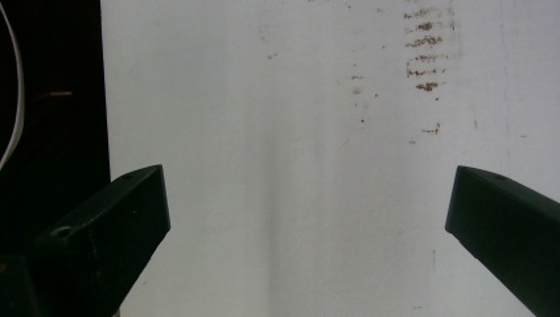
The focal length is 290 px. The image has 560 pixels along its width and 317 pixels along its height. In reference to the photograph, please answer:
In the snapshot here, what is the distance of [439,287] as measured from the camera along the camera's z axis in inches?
8.58

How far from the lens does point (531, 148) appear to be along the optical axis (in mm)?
218

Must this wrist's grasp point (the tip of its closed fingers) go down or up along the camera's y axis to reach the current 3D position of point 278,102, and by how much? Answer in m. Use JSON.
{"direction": "up", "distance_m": 0.048}

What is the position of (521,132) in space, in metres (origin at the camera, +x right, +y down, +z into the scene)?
(0.185, -0.019, 0.218)

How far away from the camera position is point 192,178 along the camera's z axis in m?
0.210

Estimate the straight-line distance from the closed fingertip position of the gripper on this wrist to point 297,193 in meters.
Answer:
0.103

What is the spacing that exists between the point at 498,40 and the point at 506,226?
8.21 inches

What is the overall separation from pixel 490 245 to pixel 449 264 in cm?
16.6

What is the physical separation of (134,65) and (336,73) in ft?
0.485

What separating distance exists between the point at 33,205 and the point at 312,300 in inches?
8.77

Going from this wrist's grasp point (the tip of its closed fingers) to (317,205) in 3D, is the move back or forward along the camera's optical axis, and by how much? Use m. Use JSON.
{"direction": "forward", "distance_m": 0.101}

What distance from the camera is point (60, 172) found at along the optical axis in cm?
21.6

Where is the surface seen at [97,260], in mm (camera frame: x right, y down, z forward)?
(-40, 22, 62)

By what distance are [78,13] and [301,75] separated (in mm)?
172

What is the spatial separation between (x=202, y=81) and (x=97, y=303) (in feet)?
0.564

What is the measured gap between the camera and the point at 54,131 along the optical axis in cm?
21.6

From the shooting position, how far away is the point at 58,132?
0.216 m

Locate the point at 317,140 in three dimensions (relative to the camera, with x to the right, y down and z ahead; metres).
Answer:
(0.028, -0.013, 0.213)

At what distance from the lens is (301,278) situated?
0.214 metres

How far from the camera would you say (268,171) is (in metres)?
0.212

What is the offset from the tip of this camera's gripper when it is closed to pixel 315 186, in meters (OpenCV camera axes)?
(0.017, 0.015, 0.101)

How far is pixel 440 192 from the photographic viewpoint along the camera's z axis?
0.217 m
